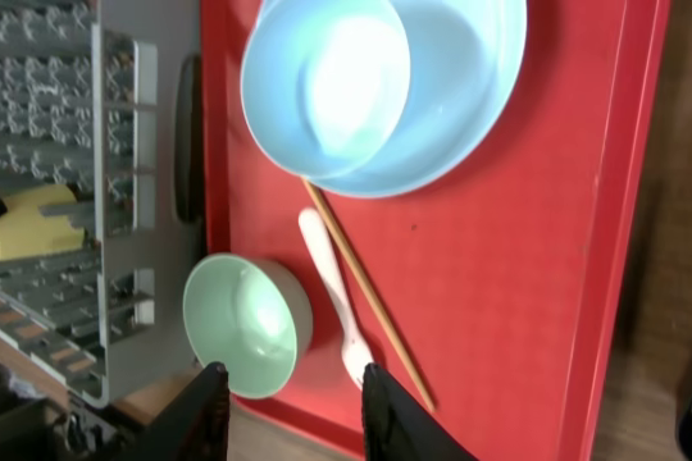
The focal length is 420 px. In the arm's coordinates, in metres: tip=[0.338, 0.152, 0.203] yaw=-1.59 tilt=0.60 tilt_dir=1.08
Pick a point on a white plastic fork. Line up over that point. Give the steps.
White plastic fork: at (322, 250)
Spot straight below the gripper: (461, 238)
Gap right in the picture ≈ -0.100 m
Gap up in the picture ≈ -0.019 m
Picture right, in the arm's axes = (cos(yaw), sin(yaw)) = (cos(-1.59), sin(-1.59)) = (-0.019, -1.000)
Picture up, in the arm's axes = (-sin(yaw), cos(yaw)) = (1.000, -0.019)
Move = gap right × picture right + gap up × picture up = -0.100 × (-0.019, -1.000) + (-0.019) × (1.000, -0.019) = (-0.017, 0.100) m
New position = tip + move = (0.338, 0.152) + (-0.017, 0.100) = (0.321, 0.252) m
Length of the move = √((-0.017)² + 0.100²) = 0.101 m
Lined up to begin with (within 0.02 m)? 0.101 ≥ 0.02, so no
